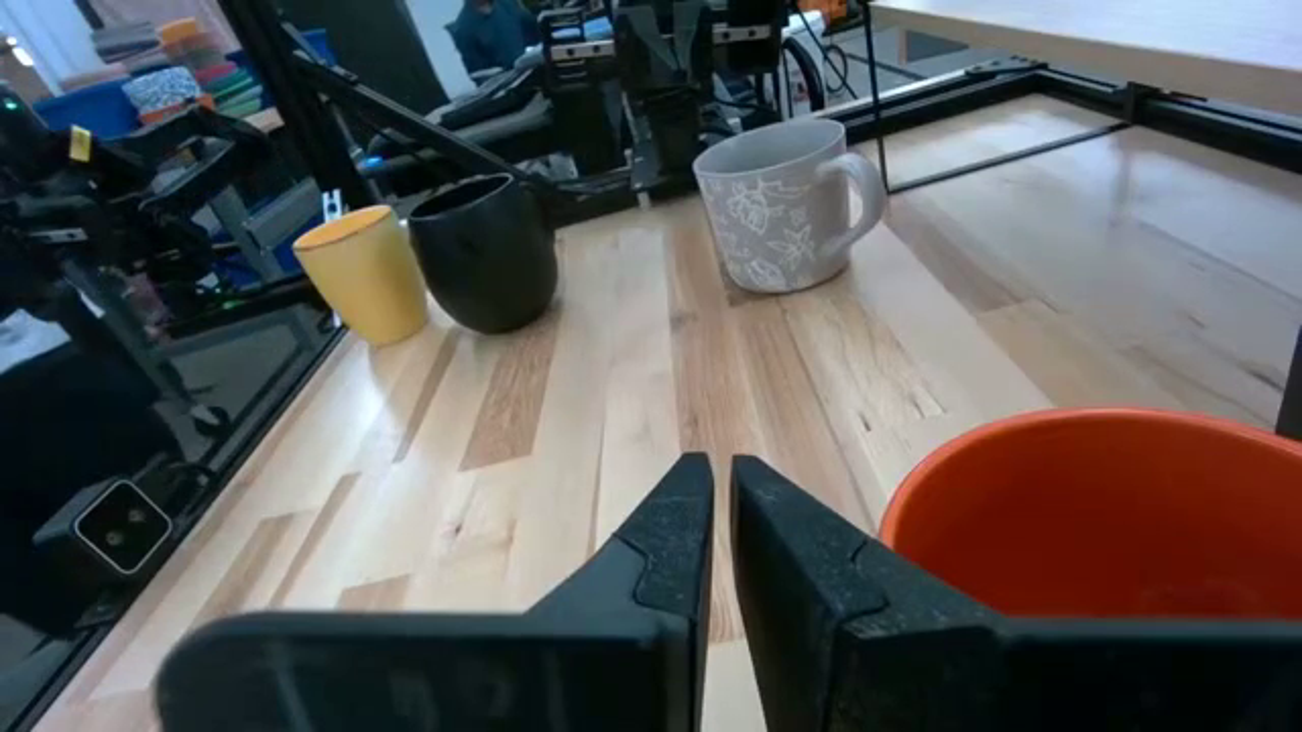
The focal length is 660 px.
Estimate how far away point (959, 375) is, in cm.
34.3
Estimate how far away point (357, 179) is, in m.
0.699
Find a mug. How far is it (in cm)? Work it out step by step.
Pixel: (776, 173)
Edge pixels: (713, 228), (879, 179)
Size in the image = √((879 − 713)² + (228 − 179)²) = 173 px
Physical size ≈ 11.1 cm
Distance = focal length × physical size / size in the image = 660 × 11.1 / 173 = 42.3 cm
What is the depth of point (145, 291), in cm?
75.4
